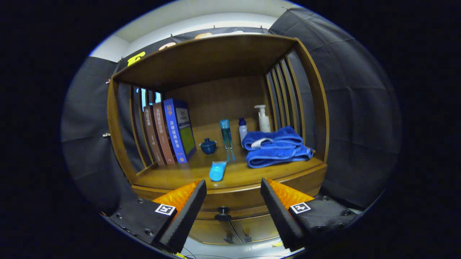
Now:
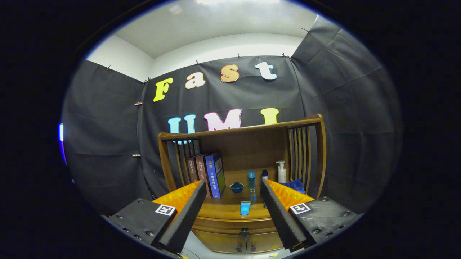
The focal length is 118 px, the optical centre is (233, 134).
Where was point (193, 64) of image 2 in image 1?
[167, 37]
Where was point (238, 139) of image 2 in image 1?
[206, 86]
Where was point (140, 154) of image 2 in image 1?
[111, 134]
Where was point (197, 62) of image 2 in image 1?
[171, 35]
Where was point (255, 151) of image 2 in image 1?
[228, 100]
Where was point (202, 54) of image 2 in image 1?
[177, 31]
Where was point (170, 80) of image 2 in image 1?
[142, 53]
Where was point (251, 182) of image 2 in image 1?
[227, 138]
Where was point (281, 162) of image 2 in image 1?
[262, 106]
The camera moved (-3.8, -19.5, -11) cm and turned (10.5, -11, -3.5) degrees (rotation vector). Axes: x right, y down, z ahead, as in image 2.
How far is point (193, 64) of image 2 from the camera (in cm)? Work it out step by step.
Same point in image 1: (167, 37)
Lens distortion: too large to triangulate
Depth ≈ 119.8 cm
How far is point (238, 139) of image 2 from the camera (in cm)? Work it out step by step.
Same point in image 1: (206, 86)
Lens distortion: too large to triangulate
Depth ≈ 67.7 cm
